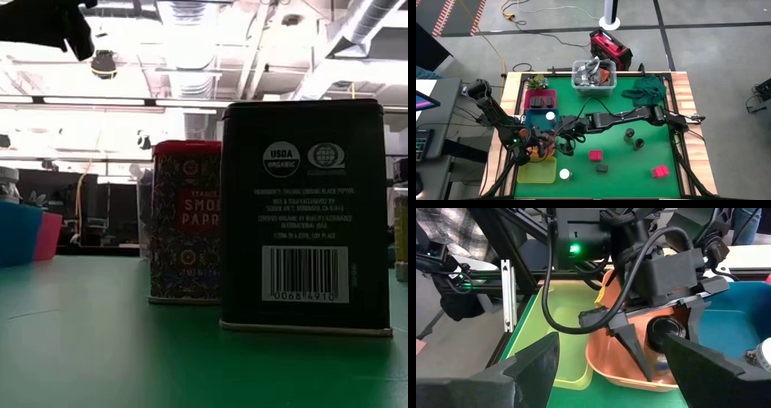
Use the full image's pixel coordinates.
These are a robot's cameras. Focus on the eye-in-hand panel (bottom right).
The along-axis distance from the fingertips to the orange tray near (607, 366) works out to 6.1 inches.
